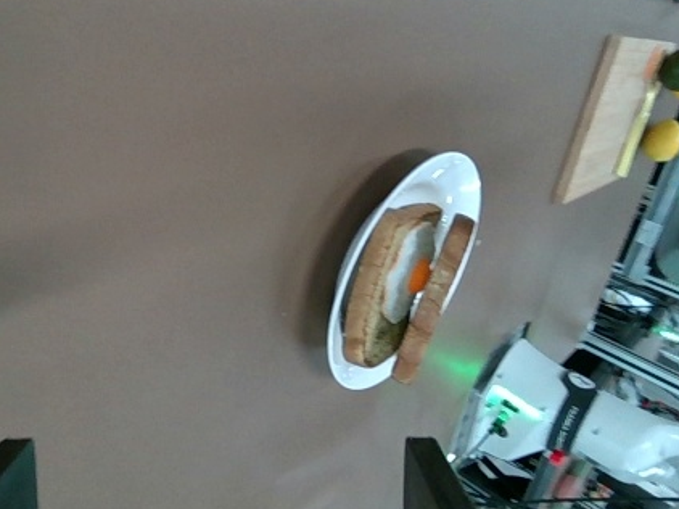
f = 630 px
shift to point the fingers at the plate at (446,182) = 17.1 centimeters right / 5.7 centimeters up.
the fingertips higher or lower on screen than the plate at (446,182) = Lower.
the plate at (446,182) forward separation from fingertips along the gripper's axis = 38.6 centimeters.
